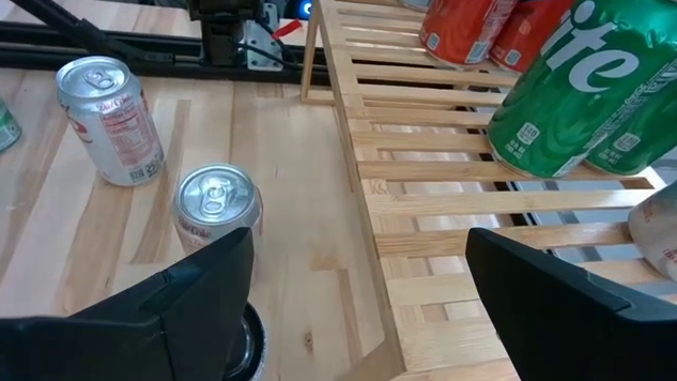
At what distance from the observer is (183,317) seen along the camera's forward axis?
0.07 m

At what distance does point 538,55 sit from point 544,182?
0.302 feet

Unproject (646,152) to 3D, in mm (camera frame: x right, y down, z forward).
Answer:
(211, -26, 237)

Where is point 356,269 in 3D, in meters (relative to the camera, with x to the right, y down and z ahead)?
(0.019, 0.082, 0.365)

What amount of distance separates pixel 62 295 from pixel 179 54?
360mm

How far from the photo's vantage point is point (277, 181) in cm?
41.3

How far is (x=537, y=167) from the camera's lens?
0.23 m

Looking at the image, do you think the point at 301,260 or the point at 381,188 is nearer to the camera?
the point at 381,188

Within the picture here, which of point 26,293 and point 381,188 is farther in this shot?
point 26,293

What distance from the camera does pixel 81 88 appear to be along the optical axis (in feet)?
0.93

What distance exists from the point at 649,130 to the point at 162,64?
520 millimetres

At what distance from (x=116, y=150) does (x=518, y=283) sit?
349mm

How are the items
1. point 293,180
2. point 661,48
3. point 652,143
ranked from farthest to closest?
point 293,180
point 652,143
point 661,48

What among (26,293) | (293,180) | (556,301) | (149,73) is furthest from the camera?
(149,73)

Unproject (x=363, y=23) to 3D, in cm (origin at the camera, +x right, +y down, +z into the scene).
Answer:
(2.4, -16.2, 33.3)

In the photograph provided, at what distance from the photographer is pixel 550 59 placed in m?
0.20

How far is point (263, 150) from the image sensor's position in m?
0.44

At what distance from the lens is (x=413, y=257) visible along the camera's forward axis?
193 mm

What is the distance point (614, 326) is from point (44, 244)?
0.41 m

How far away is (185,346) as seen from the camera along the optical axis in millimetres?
67

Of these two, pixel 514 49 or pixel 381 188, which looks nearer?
pixel 381 188

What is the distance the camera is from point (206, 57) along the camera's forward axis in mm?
483

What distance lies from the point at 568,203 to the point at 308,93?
0.36 meters
